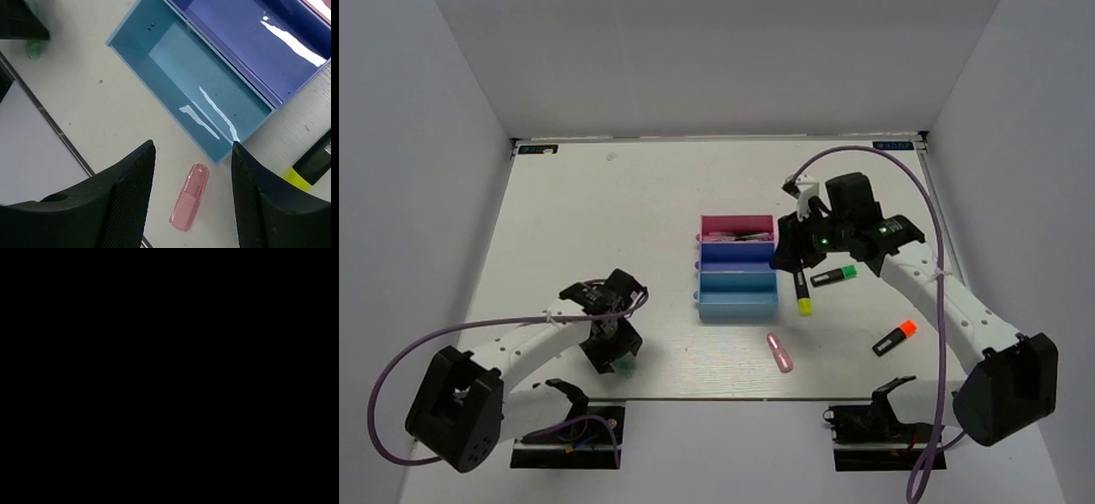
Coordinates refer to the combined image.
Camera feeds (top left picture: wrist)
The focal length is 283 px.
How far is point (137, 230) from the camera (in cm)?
11.0
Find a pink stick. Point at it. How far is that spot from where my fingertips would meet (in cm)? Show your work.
Where the fingertips would meet: pixel (192, 147), depth ≈ 14.9 cm
Pink stick: pixel (188, 196), depth ≈ 33.5 cm
Ahead = object depth - fingertip depth = 33.5 - 14.9 = 18.6 cm
Right of the fingertips ≈ -1.2 cm
Down from the fingertips ≈ 8.0 cm
Straight-line distance = √(ahead² + right² + down²) = √(18.6² + (-1.2)² + 8.0²) = 20.3 cm
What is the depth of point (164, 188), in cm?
35.5
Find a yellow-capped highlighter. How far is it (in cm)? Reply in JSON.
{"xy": [323, 150], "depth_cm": 27.7}
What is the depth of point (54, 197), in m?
0.077
